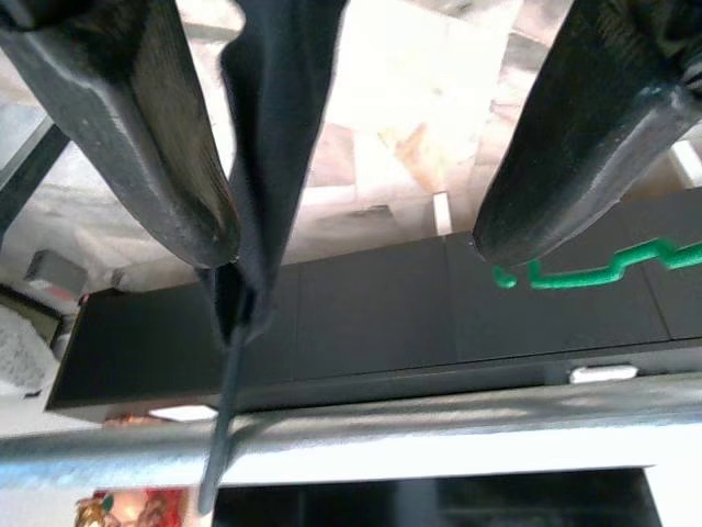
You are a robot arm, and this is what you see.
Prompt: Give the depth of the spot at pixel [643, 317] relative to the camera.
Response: around 77.4 centimeters

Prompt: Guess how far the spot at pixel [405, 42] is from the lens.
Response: around 83.6 centimeters

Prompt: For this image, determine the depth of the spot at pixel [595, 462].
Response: around 9.7 centimeters

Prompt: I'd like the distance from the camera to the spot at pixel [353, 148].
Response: around 105.0 centimeters

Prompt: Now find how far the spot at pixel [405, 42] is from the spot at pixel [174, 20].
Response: around 87.5 centimeters

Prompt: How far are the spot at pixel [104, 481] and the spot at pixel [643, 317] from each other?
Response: around 87.5 centimeters

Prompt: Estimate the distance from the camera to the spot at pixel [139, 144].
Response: around 6.0 centimeters

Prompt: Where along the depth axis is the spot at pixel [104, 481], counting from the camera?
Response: around 12.7 centimeters

